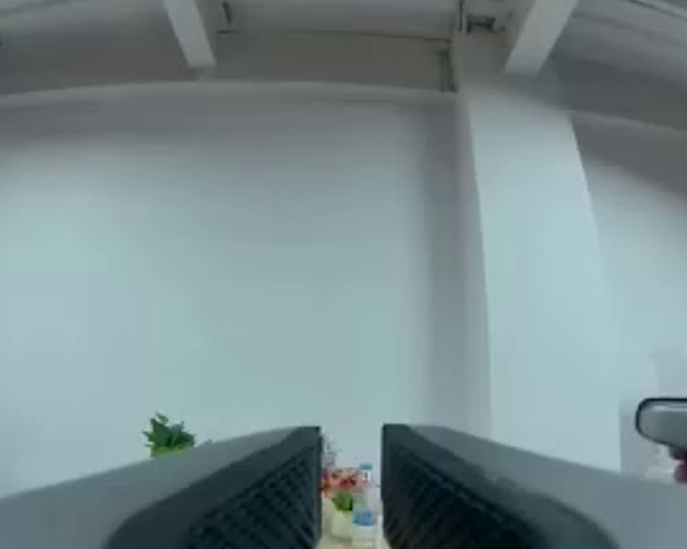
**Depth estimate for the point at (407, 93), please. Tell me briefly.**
The depth of the point at (407, 93) is 1.82 meters.

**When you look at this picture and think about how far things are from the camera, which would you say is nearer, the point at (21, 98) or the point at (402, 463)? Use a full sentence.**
Comparing the point at (21, 98) with the point at (402, 463), the nearer to the camera is the point at (402, 463).

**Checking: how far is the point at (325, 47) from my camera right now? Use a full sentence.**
The range from the camera to the point at (325, 47) is 1.88 meters.

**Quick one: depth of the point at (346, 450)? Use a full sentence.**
Seen from the camera, the point at (346, 450) lies at a depth of 1.43 meters.

